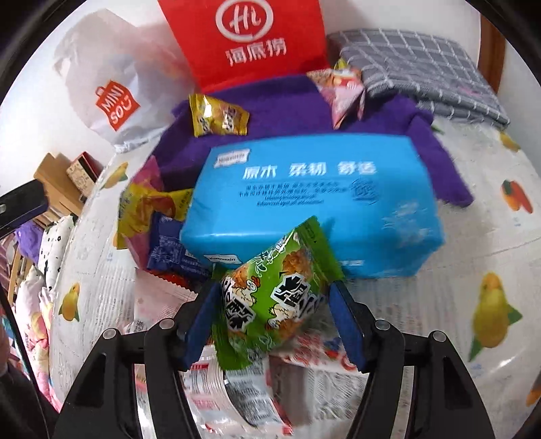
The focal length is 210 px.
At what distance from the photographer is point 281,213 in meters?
0.106

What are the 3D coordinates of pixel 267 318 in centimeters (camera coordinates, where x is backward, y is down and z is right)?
(-9.1, 4.1, -0.4)

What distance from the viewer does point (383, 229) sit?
0.091 metres

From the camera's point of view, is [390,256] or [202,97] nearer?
[390,256]

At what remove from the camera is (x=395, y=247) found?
3.70 inches

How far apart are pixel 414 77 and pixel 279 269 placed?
1.049 ft

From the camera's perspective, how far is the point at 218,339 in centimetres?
9.4

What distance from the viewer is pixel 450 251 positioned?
12.4 cm

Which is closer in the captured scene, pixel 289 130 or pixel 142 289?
pixel 142 289

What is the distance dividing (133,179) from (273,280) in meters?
0.156

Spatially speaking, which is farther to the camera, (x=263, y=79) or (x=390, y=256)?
(x=263, y=79)

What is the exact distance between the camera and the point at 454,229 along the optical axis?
0.131 meters

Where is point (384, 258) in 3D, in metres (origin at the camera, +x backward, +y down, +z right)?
(-0.105, 0.016, 0.061)

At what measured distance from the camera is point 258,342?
3.68 inches

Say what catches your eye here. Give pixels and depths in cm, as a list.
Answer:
- green packet (287, 270): 8.9 cm
- blue tissue pack (304, 192): 10.8 cm

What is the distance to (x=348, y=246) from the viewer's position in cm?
9.9

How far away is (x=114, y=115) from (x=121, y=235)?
0.299 meters

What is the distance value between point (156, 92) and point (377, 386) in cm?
42.6
